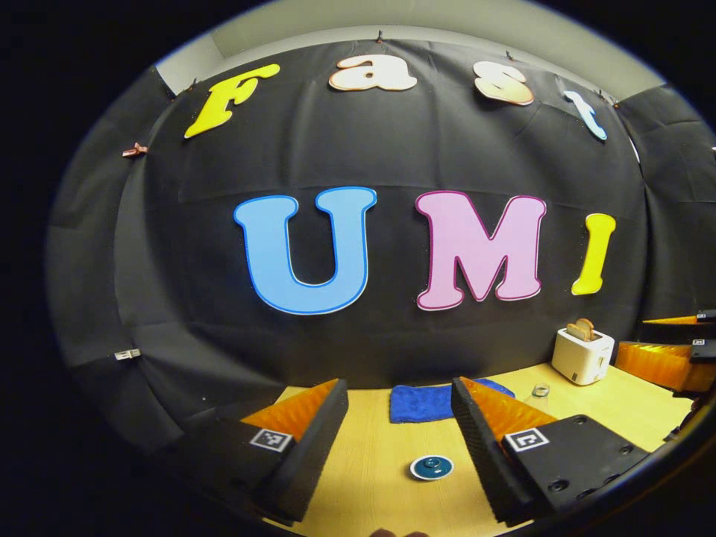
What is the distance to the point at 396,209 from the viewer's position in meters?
0.497

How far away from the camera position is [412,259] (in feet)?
1.678

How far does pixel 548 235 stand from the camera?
464 millimetres

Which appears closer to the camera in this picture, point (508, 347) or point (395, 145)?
point (395, 145)

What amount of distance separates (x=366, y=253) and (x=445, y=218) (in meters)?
0.194

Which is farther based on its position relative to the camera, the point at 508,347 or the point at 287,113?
the point at 508,347

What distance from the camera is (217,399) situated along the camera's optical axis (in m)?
0.598

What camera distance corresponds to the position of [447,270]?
505 mm

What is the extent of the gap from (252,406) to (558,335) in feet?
3.512

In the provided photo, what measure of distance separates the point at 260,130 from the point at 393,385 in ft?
2.969

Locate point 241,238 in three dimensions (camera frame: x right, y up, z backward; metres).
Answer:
(-0.281, 0.081, -0.520)

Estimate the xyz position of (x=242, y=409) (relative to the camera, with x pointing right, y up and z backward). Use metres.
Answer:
(-0.435, -0.553, -0.635)

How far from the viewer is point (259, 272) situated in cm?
52.8

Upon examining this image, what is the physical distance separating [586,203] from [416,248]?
1.851ft

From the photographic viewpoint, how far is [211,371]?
1.952 feet

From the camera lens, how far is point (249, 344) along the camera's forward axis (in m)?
0.594

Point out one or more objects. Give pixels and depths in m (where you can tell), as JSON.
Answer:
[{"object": "table", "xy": [379, 477]}, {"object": "blue cloth", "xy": [423, 403], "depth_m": 0.544}, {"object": "dark blue lidded teacup", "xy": [431, 468]}, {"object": "white toaster", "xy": [582, 356], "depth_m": 0.404}]
